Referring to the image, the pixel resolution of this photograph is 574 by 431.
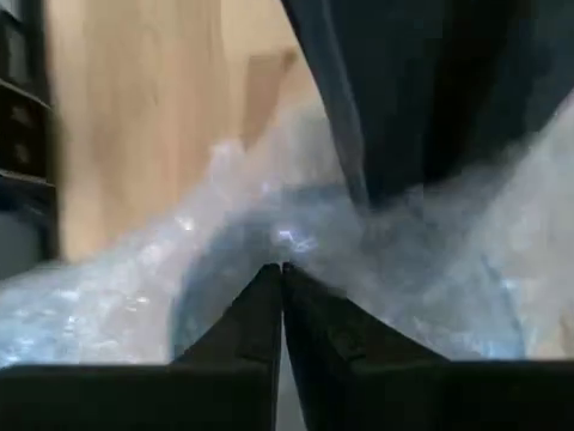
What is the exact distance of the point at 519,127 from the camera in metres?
0.07

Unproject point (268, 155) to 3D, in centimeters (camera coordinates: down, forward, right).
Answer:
(-3.1, 19.7, -1.0)

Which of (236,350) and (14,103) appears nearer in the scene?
(236,350)

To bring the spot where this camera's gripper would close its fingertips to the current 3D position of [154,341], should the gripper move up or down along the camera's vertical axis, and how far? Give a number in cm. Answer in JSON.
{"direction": "down", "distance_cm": 4.5}

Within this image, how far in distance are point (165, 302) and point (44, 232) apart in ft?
0.25

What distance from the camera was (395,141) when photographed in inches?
2.56

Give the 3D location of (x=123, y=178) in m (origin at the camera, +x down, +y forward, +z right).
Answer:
(-0.019, 0.197, -0.086)

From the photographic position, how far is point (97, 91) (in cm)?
20.0

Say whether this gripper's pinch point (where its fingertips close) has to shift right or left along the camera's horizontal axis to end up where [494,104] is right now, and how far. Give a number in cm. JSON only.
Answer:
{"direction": "right", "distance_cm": 3.2}

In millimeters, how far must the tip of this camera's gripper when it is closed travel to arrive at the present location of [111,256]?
124

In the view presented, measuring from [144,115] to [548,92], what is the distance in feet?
0.60

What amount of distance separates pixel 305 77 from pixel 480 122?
150mm

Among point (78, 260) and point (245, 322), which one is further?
point (78, 260)

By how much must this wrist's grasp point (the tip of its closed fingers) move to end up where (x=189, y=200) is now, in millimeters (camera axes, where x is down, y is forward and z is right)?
(-27, 87, -51)

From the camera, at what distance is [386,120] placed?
2.47 inches

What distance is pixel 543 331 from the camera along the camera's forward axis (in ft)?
0.63

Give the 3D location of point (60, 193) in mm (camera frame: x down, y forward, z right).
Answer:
(-12, 196, -121)

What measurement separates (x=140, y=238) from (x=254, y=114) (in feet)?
0.29

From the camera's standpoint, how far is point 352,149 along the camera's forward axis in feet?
0.22

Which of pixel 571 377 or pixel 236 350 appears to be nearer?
pixel 571 377

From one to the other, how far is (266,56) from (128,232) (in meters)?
0.12

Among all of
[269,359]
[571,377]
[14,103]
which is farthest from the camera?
[14,103]

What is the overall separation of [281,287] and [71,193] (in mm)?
158

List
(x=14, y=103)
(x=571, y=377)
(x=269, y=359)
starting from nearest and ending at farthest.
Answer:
(x=571, y=377) < (x=269, y=359) < (x=14, y=103)

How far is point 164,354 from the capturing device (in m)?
0.19

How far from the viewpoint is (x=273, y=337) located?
6.5cm

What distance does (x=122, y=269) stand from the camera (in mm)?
193
